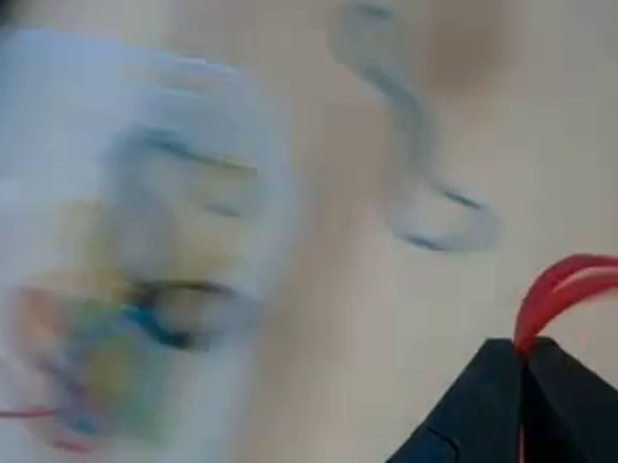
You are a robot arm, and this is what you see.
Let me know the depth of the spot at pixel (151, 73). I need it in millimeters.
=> 396 mm
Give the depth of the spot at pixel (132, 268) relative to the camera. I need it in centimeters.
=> 37 cm
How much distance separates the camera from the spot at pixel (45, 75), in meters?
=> 0.41 m
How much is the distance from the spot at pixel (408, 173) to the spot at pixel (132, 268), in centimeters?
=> 15 cm
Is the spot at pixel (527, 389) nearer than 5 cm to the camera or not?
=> no
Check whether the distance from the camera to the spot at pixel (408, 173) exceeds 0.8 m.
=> no
